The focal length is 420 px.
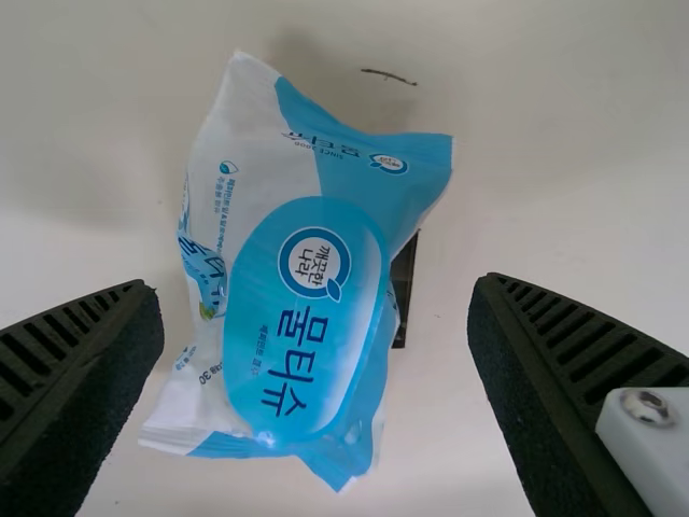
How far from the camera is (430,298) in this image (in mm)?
186

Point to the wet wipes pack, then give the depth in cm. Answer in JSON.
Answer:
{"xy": [307, 345], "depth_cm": 11.5}

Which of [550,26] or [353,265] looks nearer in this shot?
[353,265]

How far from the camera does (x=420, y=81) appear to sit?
0.164 metres

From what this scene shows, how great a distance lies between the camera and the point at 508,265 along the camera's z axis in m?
0.187

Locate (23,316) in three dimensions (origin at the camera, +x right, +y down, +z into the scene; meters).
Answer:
(-0.127, 0.025, 0.164)

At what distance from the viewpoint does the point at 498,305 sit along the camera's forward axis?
0.102m

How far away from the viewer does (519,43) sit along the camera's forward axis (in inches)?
6.53

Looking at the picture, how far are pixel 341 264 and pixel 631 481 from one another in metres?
0.074

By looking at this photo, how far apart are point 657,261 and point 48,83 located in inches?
10.45

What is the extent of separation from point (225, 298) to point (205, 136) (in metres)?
0.046

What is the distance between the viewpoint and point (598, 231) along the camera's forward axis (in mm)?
189

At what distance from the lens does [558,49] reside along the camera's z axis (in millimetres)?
168

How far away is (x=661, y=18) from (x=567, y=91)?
4.7 cm

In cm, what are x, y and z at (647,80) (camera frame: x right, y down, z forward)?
(12.8, -7.3, 17.6)

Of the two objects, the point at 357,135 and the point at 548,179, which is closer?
the point at 357,135

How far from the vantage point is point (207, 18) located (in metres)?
0.150
